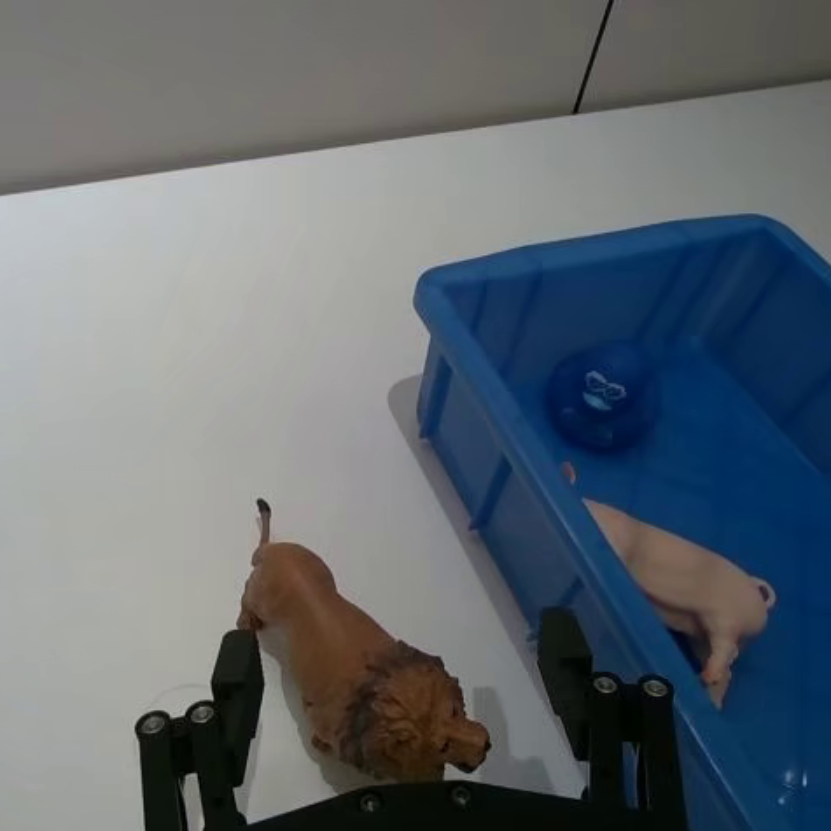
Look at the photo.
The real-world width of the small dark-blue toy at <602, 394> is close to 4 centimetres.
